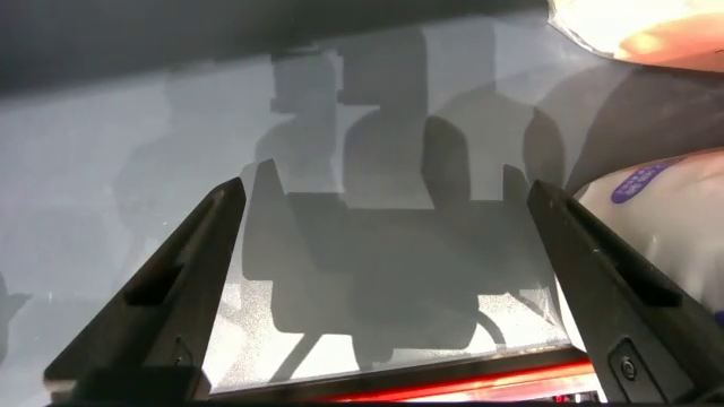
Work out how far the point at [626, 279] is from the camera's viewpoint. I need it in m. Leave out the unit.
0.087
Please identify which of the point at [158, 136] and the point at [670, 300] is nearest the camera.
point at [670, 300]
Work out how far the point at [52, 18] is from the camera's viewpoint. I need it in m. Leave out the unit.
0.163
Say the depth of the point at [503, 304]. I need it in m. Leave out the unit.
0.150
